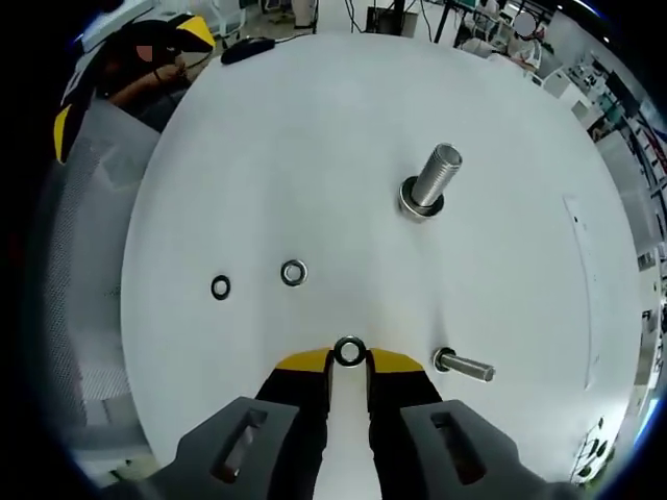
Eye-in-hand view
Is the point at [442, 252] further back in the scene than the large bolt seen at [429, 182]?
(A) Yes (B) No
A
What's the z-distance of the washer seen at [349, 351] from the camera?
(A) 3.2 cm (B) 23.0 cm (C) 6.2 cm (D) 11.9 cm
D
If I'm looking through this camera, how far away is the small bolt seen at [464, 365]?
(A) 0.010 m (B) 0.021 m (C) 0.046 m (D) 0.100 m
D
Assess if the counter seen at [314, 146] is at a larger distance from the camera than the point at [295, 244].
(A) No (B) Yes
B
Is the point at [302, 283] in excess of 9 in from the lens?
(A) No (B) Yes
A
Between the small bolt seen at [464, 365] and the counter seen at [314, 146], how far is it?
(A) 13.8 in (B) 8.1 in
B
